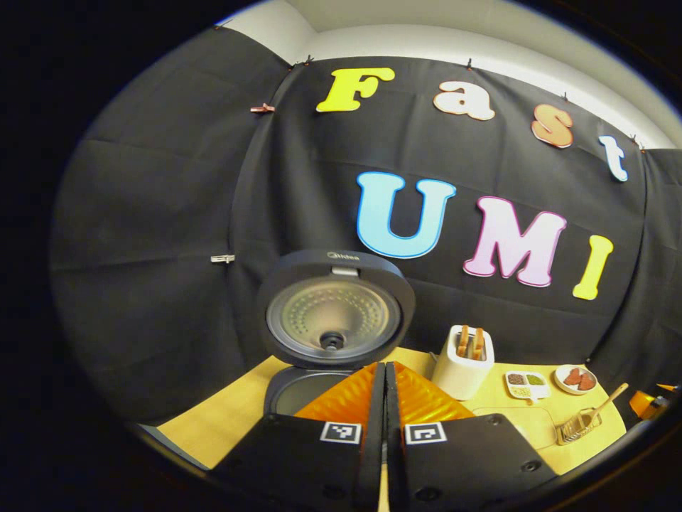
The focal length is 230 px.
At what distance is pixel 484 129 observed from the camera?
0.547 m

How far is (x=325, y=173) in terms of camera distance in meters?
0.785

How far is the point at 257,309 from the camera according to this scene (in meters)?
0.298

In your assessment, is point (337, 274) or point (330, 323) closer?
point (337, 274)

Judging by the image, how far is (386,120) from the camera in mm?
680

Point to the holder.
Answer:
[577,424]

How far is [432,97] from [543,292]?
0.917m

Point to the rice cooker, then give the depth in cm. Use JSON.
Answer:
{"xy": [325, 355], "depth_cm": 36.0}

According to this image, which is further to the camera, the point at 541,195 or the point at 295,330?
the point at 541,195

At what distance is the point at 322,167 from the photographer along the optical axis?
0.787m

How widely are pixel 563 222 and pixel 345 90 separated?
1025 millimetres

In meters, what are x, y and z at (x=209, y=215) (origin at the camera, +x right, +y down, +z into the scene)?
(-0.507, -0.169, 0.747)

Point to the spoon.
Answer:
(602, 405)

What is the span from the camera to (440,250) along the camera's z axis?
0.670 m

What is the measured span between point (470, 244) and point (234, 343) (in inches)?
42.20

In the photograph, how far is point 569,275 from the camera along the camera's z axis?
49.4cm

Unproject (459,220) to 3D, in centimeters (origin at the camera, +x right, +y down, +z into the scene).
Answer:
(37.2, -13.3, 63.9)

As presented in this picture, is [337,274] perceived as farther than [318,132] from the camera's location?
No

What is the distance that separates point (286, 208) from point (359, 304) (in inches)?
24.39

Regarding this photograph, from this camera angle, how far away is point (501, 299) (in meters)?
0.604
